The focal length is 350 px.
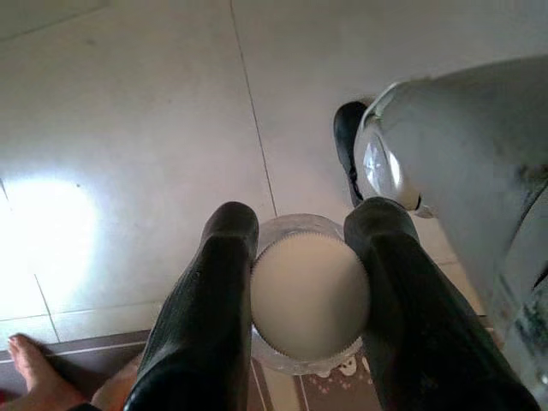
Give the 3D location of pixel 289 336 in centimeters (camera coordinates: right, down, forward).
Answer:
(0.3, 2.8, 7.5)

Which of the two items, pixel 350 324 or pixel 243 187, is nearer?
pixel 350 324

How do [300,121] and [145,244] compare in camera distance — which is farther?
[145,244]

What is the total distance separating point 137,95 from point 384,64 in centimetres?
43.2

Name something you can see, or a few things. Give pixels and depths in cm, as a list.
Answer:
- cream-white lid [308,291]: 7.8 cm
- pale tiled floor [128,128]: 64.9 cm

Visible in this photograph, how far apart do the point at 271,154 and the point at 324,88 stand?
0.143 metres

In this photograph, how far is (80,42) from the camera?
2.051ft

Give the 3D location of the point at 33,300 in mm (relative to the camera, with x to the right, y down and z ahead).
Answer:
(-558, 221, 793)

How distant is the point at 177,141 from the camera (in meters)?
0.639

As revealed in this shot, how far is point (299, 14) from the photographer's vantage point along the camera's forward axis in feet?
1.811

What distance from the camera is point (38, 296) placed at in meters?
0.787

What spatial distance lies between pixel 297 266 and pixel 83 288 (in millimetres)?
813

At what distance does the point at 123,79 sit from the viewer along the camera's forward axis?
0.628 m

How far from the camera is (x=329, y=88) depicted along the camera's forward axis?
1.879 feet

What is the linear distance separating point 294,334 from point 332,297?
12 millimetres

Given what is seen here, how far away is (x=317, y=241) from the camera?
0.080m

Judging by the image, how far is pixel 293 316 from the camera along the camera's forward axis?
76mm
